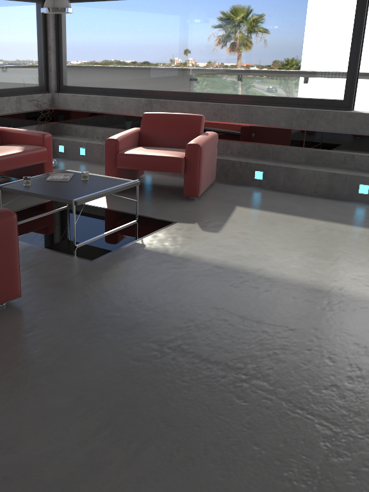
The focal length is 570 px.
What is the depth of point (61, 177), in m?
5.808
